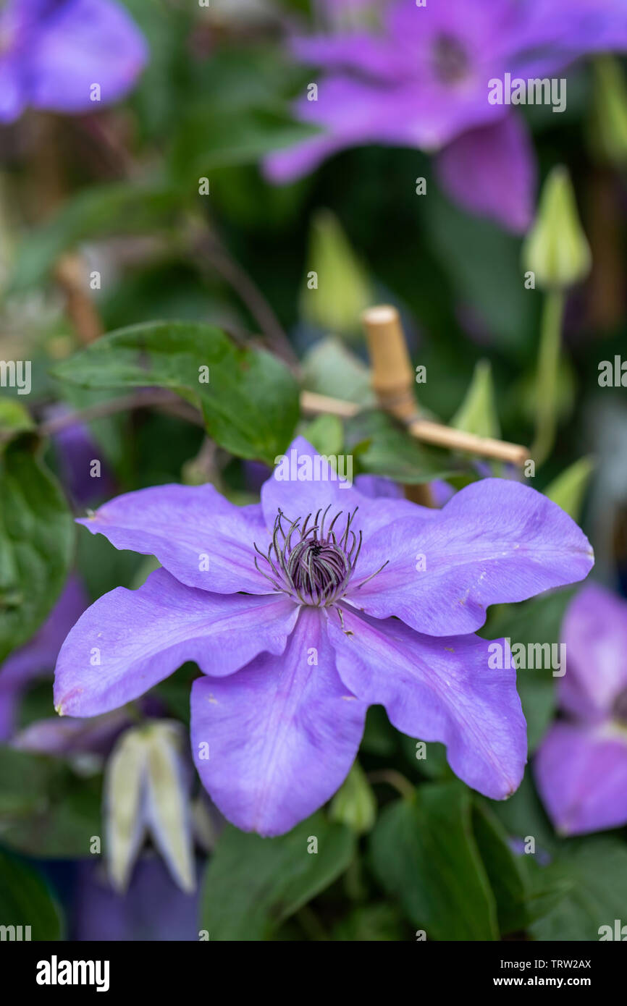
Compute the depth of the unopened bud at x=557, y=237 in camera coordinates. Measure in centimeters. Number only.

49.5

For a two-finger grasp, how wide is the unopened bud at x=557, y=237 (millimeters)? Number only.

20

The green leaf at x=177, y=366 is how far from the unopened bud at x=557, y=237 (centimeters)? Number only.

16.8

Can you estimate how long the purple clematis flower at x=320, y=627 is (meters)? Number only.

0.127

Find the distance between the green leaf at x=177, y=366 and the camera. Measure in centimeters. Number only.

38.8

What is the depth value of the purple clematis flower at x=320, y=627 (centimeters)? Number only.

36.1

